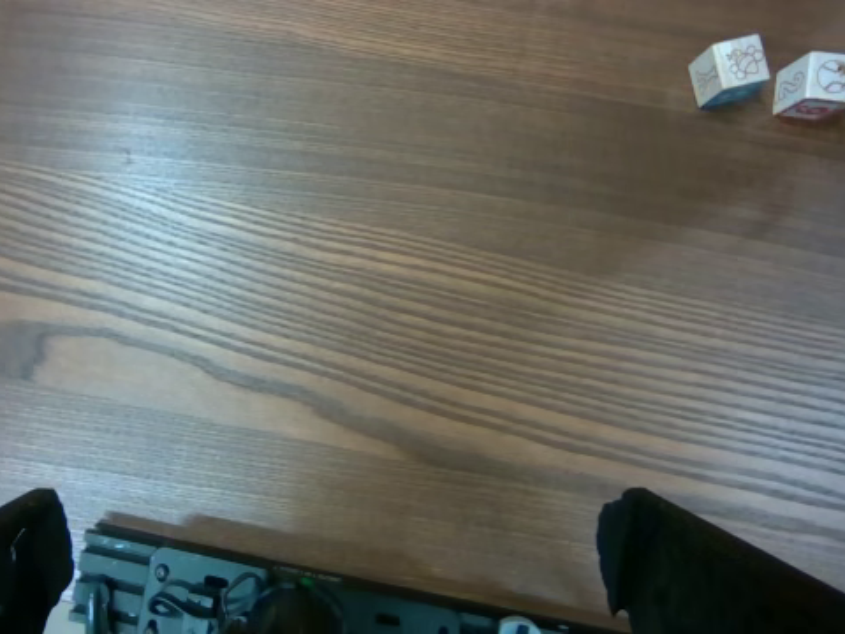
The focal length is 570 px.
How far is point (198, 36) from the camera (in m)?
0.405
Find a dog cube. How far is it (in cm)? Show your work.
Location: (727, 71)
Edges: (721, 42), (735, 98)
Apparent size = sqrt((735 - 721)^2 + (98 - 42)^2) = 58 px
Actual size: about 3.6 cm
Depth = focal length * actual size / apparent size = 570 * 3.6 / 58 = 35.4 cm
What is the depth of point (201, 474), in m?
0.389
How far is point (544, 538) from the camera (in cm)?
37.6
